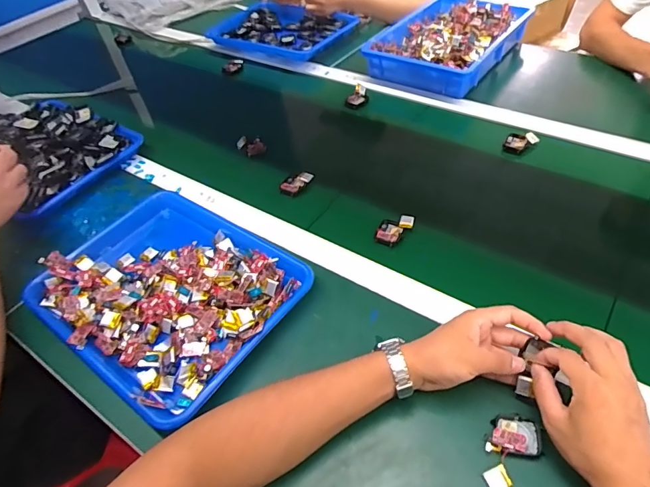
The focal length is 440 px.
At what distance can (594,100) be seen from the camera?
0.810 meters

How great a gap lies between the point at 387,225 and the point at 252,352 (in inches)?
10.20

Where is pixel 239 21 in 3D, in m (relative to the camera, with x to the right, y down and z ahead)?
(-0.207, -0.549, 1.097)

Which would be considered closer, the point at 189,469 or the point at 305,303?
the point at 189,469

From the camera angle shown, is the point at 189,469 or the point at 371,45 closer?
the point at 189,469

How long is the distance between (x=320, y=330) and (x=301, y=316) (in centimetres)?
2.8

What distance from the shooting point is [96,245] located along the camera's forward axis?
665 millimetres

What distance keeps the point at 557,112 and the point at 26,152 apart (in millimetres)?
1005

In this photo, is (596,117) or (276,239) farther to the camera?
(596,117)

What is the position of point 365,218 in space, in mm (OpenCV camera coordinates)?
(62, -37, 644)

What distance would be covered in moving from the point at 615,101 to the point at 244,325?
797 millimetres

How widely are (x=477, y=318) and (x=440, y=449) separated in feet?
0.442

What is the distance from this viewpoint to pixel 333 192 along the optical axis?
2.273ft

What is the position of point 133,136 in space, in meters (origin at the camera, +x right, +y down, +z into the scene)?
(-0.348, -0.197, 0.826)

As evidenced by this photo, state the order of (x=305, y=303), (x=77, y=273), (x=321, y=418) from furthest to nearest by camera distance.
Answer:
(x=77, y=273) → (x=305, y=303) → (x=321, y=418)

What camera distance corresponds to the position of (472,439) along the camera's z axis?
0.422 meters

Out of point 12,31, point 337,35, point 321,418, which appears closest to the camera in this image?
point 321,418

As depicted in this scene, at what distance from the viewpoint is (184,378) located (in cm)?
50.4

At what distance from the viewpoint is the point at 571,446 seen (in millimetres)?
353

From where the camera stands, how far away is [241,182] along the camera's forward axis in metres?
0.726

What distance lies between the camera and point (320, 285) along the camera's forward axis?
1.823 ft

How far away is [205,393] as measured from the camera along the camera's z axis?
0.476m

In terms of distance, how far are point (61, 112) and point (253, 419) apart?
771 mm
